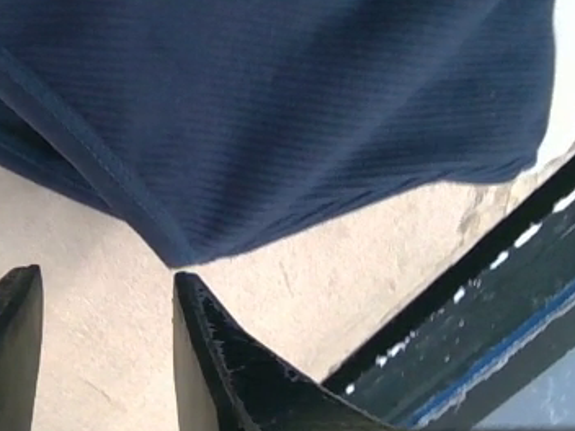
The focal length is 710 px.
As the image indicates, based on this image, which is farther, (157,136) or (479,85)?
(479,85)

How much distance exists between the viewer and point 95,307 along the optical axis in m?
0.20

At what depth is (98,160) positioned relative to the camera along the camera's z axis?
146mm

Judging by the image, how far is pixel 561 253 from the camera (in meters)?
0.32

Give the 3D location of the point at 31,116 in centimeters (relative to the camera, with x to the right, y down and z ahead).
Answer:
(-5.2, -2.0, 13.5)

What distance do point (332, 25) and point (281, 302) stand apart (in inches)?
4.51

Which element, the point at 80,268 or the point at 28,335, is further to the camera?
the point at 80,268

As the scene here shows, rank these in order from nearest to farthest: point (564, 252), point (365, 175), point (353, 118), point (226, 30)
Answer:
point (226, 30) < point (353, 118) < point (365, 175) < point (564, 252)

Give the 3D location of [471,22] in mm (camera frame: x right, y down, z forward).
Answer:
(42, -46, 174)

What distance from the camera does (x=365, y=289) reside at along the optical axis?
268 mm

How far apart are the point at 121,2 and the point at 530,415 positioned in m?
0.36

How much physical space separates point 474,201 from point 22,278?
177mm

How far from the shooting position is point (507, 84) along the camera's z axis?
0.20 m

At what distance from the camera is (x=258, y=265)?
22.7 centimetres

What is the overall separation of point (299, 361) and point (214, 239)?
11.7 centimetres

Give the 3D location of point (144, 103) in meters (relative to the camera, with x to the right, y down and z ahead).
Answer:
(-0.031, -0.024, 0.149)

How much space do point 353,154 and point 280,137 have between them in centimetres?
2.4

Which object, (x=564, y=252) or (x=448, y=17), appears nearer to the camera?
(x=448, y=17)

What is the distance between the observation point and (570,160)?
0.28 meters

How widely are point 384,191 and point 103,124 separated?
0.283ft

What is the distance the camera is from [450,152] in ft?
0.65

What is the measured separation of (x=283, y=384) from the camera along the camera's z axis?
0.09 m

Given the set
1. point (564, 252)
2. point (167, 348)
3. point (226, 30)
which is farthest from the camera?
point (564, 252)
